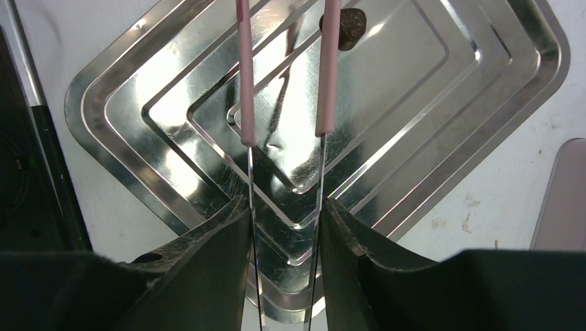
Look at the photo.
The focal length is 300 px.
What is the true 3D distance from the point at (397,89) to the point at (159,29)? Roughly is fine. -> 19 cm
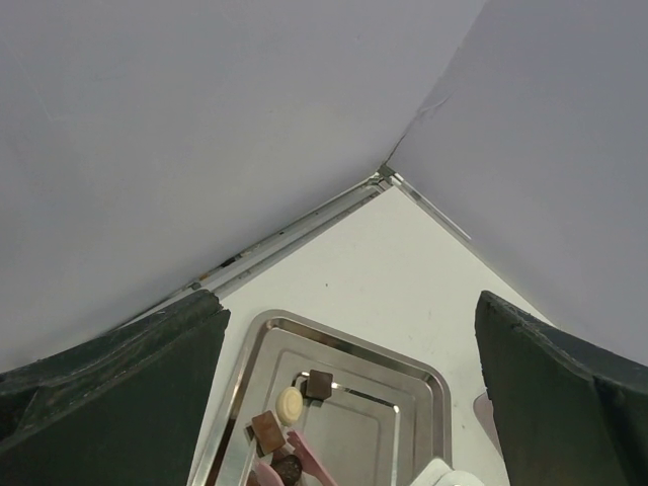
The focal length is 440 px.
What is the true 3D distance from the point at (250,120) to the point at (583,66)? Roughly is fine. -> 47 cm
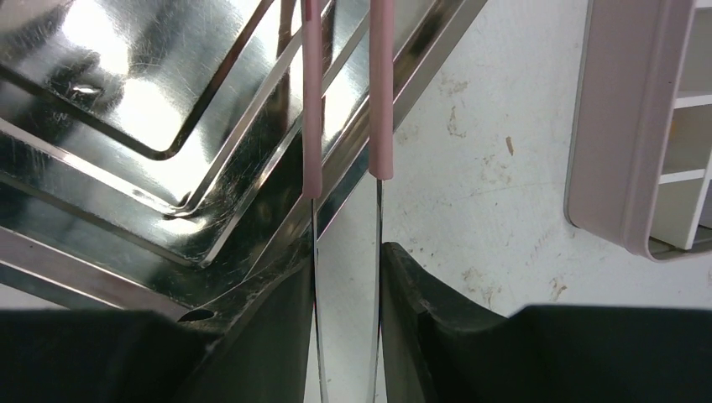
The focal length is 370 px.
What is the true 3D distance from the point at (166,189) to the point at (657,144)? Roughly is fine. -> 25 cm
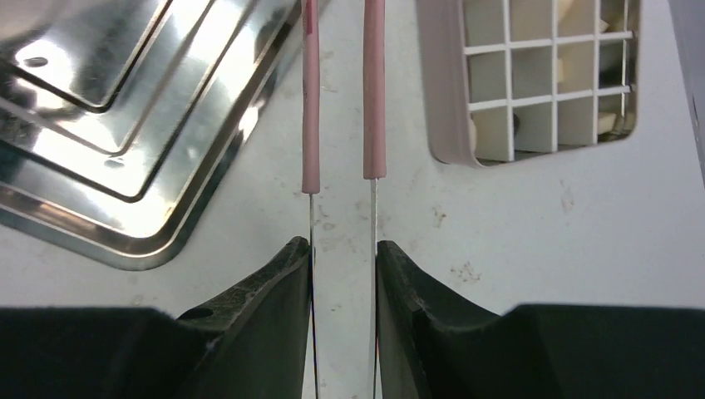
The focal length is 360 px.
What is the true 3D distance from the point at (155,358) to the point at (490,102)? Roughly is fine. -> 29 cm
